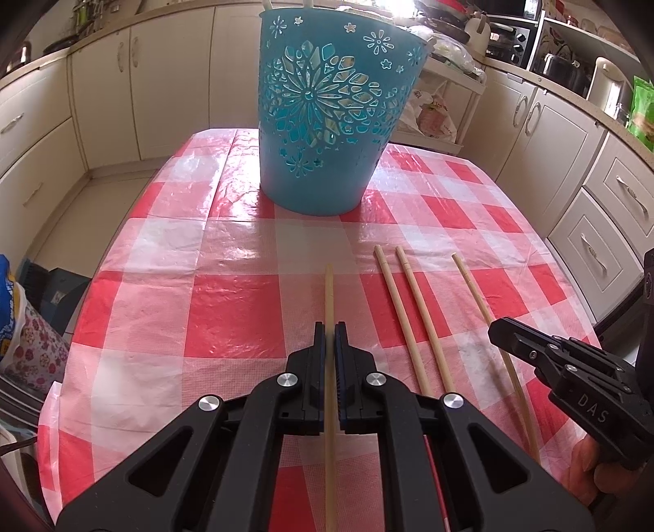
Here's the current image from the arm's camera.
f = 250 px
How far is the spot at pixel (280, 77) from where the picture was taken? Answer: It's about 12.6cm away.
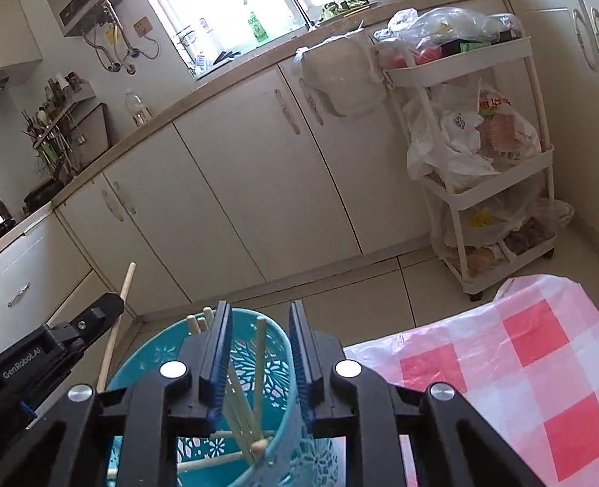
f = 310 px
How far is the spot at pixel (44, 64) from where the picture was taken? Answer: It's about 111.6cm away.
